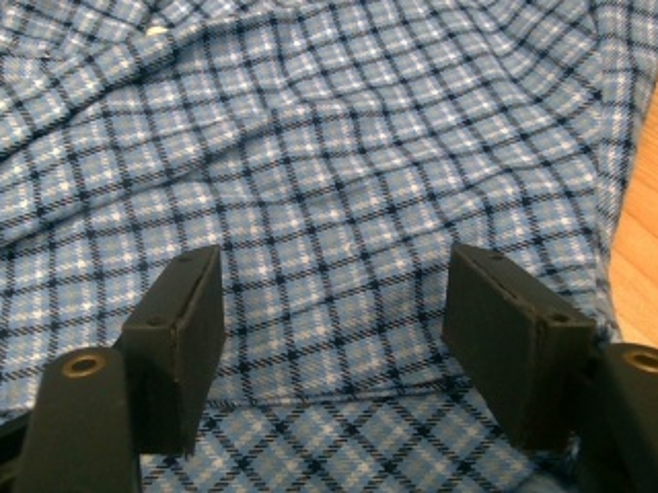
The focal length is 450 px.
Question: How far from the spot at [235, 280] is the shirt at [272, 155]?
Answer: 0.038 m.

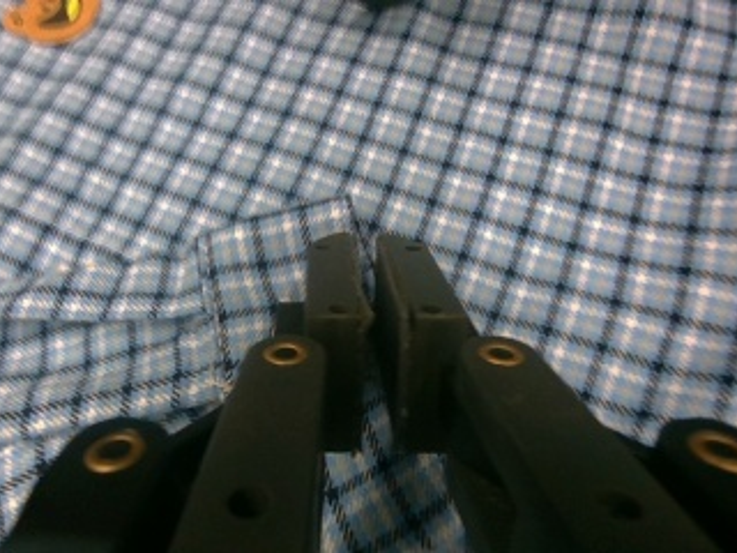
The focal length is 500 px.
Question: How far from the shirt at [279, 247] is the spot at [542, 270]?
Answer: 0.059 m.

